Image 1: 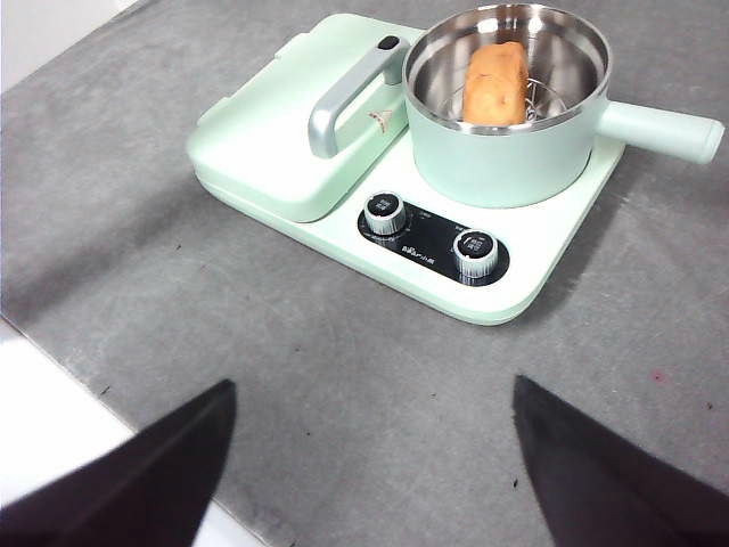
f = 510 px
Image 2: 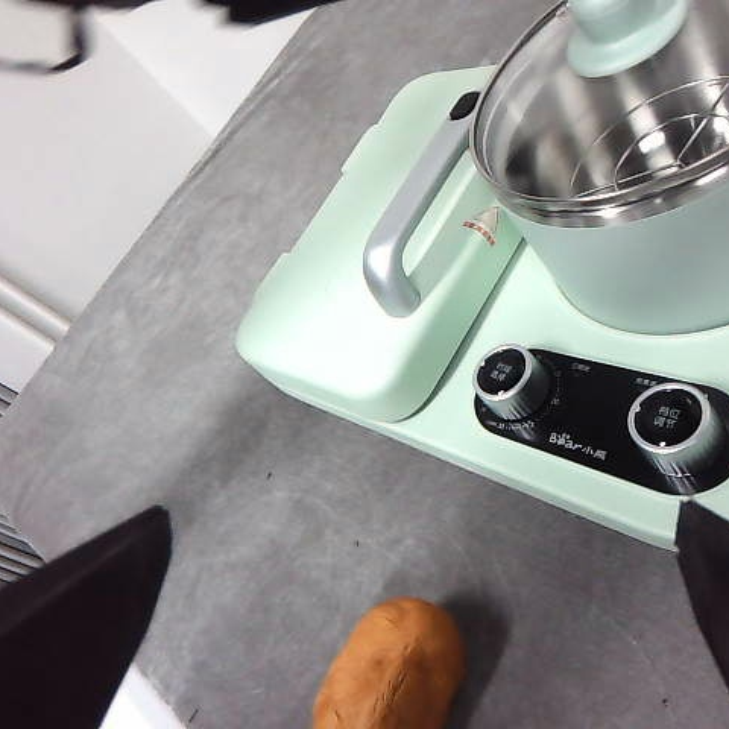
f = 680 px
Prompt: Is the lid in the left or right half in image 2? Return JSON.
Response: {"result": "right"}

